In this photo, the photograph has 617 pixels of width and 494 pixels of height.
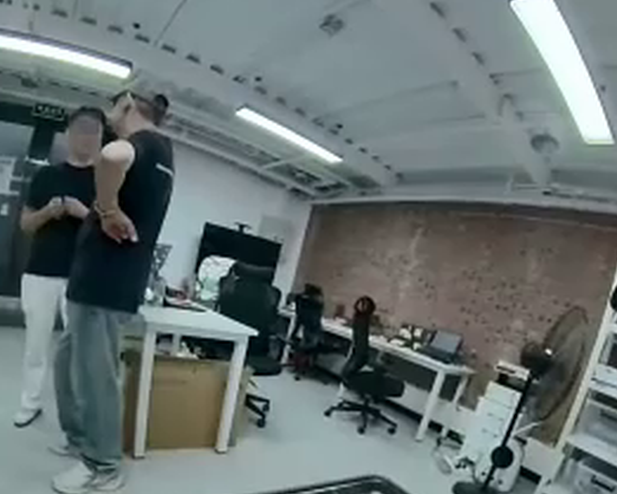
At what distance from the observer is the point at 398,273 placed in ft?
15.471

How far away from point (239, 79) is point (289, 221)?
268.2 centimetres

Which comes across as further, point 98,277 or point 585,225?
point 585,225

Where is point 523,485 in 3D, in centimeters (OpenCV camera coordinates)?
(192.4, 190.3, 231.0)

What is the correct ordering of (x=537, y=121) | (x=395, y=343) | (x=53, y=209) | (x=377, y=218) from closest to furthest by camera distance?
(x=53, y=209) → (x=537, y=121) → (x=395, y=343) → (x=377, y=218)

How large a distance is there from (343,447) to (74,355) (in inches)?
80.25

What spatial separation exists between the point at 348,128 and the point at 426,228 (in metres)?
1.518

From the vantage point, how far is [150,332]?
5.339ft

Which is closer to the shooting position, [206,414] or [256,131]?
[206,414]

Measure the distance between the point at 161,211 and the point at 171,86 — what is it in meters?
3.322

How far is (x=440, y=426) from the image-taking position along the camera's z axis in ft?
11.520

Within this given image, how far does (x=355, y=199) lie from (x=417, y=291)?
5.984ft

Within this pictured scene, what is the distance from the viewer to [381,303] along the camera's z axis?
4749 mm

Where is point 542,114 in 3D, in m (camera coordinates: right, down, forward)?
(1.861, -1.225, 2.816)

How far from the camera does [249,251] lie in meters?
5.652

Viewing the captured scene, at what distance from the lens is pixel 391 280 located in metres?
4.763

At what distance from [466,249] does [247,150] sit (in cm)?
325.9

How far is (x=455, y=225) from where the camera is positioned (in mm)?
4283

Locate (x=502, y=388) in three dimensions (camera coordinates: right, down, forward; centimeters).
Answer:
(166.4, 108.9, 263.5)

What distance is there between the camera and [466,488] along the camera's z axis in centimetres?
201.7

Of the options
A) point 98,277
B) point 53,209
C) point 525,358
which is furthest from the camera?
point 525,358

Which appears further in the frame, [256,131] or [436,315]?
[256,131]

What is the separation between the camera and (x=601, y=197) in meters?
3.022
